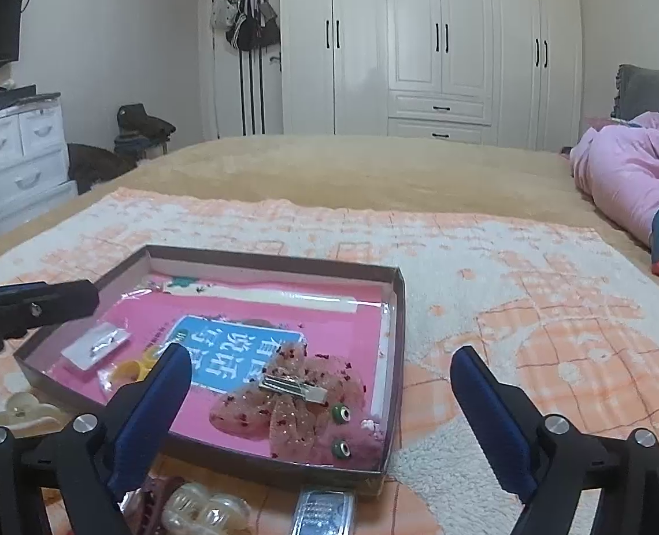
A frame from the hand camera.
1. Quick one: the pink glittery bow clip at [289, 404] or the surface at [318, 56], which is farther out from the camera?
It's the surface at [318, 56].
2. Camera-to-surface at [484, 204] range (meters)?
0.674 m or so.
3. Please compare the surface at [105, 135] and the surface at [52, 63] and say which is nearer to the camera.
The surface at [52, 63] is nearer.
